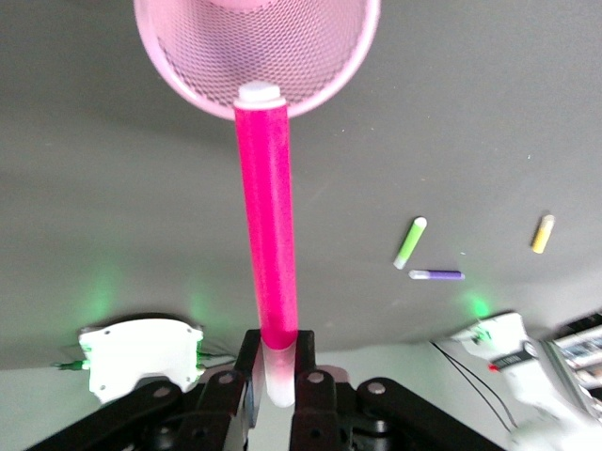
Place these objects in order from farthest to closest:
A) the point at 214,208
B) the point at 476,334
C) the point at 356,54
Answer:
the point at 476,334 > the point at 214,208 > the point at 356,54

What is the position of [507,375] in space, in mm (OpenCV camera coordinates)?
(581, 417, 1031)

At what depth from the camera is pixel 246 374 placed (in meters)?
0.127

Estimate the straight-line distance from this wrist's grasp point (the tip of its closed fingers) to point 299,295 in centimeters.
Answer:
46.6

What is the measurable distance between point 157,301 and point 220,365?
306 millimetres

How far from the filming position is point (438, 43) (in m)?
0.269

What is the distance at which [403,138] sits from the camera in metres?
0.349

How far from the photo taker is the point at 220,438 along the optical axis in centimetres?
8.6

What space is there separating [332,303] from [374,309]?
13.6 centimetres

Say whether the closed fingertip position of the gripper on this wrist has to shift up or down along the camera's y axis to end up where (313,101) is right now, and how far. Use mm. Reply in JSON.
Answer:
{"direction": "up", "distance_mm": 122}

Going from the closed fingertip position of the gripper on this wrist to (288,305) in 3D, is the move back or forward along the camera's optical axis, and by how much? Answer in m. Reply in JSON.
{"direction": "back", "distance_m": 0.023}

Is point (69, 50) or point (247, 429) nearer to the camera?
point (247, 429)

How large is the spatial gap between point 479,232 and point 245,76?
0.493 m

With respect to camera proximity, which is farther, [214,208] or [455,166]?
[455,166]

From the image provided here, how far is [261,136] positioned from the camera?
0.107 meters

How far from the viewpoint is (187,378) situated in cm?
58.1

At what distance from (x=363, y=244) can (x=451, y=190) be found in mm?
139

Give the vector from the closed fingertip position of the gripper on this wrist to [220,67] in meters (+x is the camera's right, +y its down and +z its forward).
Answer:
(-0.031, -0.143, 0.016)

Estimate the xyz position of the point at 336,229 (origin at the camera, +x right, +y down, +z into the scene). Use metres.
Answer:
(0.041, 0.000, 0.468)

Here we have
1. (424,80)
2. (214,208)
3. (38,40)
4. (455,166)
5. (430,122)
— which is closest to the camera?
(38,40)

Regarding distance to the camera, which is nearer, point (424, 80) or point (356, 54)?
point (356, 54)

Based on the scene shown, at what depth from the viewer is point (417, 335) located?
1084mm

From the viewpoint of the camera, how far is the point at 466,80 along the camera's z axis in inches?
11.98

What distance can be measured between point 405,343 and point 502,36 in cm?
101.5

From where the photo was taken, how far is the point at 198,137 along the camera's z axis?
296mm

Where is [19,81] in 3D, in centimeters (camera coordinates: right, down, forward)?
(-18.0, -9.4, 22.9)

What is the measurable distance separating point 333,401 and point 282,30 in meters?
0.186
